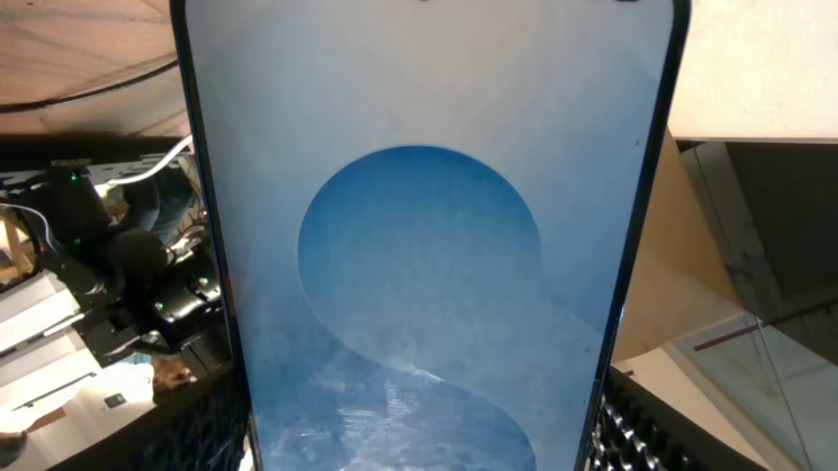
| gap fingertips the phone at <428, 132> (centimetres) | 5.7 |
